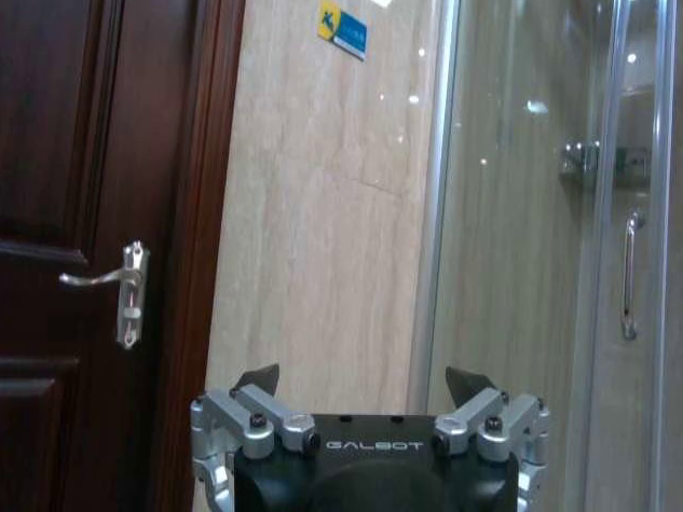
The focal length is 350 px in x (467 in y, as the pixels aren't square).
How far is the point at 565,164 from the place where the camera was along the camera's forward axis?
64.7cm

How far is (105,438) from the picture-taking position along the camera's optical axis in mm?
622

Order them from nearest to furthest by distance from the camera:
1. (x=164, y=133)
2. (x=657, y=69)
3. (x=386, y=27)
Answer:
(x=657, y=69) < (x=164, y=133) < (x=386, y=27)

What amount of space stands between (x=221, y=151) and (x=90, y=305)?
30.8cm

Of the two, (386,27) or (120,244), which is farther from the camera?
(386,27)

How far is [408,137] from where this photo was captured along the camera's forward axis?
0.838 meters

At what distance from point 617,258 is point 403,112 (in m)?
0.482

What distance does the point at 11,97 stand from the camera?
57.9 cm

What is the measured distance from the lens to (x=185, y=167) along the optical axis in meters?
0.614

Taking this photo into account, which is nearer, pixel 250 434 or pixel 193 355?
pixel 250 434

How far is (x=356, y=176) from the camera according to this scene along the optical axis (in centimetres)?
77.1

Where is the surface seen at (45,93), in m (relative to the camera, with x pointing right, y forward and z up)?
(-0.500, 0.598, 0.207)

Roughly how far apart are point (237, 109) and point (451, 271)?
0.536 meters

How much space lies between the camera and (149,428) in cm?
62.7

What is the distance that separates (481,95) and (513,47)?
0.096m

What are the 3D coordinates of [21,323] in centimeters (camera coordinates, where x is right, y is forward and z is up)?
(-52.5, 57.8, -8.4)

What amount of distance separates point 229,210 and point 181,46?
0.864ft

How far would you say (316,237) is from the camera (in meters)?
0.727

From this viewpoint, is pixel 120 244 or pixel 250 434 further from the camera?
pixel 120 244

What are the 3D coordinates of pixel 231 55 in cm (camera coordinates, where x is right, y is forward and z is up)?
(-19.8, 63.5, 27.2)

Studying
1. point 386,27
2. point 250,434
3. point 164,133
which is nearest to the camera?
point 250,434

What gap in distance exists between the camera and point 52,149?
0.601 meters

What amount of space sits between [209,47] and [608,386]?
0.790m
